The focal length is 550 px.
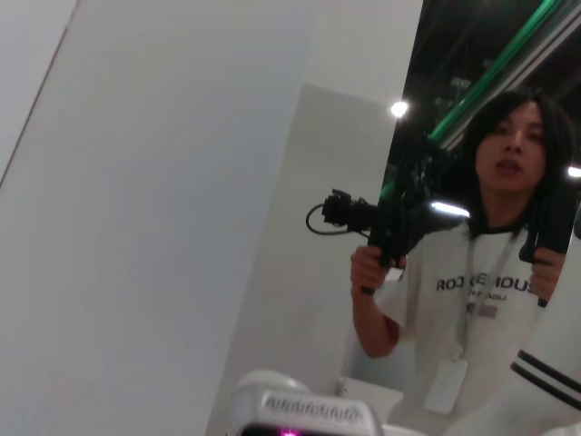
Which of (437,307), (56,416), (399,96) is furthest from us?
(399,96)

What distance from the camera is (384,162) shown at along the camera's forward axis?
76.57 inches

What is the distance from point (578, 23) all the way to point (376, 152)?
1.818m

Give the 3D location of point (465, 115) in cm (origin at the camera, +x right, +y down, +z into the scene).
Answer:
(139.1, -80.9, 428.5)

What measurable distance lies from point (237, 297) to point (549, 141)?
606 millimetres

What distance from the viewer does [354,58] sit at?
6.897 ft

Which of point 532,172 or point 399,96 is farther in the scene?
point 399,96

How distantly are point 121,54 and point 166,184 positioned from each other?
23.1 centimetres

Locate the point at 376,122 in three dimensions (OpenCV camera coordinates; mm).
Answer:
(332, -357, 2003)

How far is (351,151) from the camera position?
1973mm

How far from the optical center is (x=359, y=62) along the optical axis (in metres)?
2.095

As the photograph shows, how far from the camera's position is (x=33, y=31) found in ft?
2.585

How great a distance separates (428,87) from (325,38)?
2.715 meters

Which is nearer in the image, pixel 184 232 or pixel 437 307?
pixel 184 232

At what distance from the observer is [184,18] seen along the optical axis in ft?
3.068

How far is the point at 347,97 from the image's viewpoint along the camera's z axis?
2050mm

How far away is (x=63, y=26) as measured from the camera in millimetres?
877
